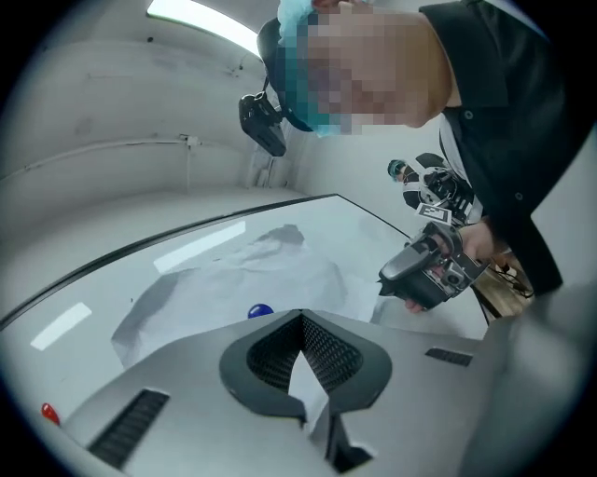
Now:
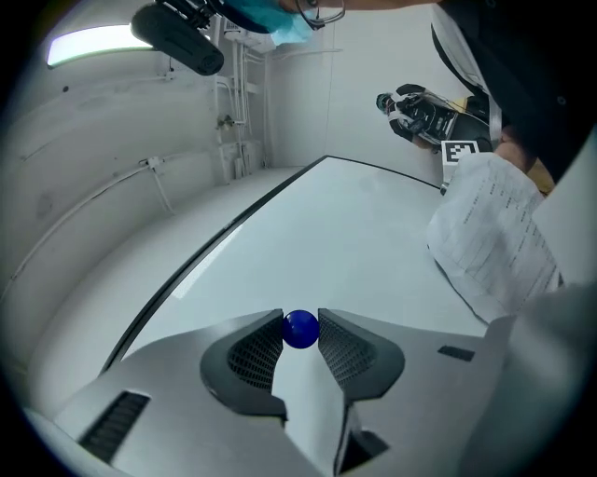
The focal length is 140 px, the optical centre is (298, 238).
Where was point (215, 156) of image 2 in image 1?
[246, 160]
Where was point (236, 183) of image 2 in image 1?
[254, 190]
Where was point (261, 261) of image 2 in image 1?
[245, 247]
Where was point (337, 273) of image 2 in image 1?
[299, 277]
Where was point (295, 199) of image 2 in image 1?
[293, 216]
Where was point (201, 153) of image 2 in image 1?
[236, 152]
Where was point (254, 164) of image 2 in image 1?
[277, 180]
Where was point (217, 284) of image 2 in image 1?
[204, 249]
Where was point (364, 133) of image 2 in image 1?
[383, 187]
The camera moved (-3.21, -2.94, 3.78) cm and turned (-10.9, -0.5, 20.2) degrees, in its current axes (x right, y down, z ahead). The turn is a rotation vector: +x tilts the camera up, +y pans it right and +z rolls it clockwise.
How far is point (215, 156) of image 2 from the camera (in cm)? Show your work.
In image 1: (246, 160)
Lens distortion: too large to triangulate
Depth ≈ 138.5 cm
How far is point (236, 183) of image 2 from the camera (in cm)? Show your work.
In image 1: (254, 190)
Lens distortion: small
Without the rotation = (254, 190) rotated by (10.9, 0.5, -20.2) degrees = (232, 179)
Disparity in x = 232 - 236 = -4 px, too small to triangulate
Depth ≈ 167.0 cm
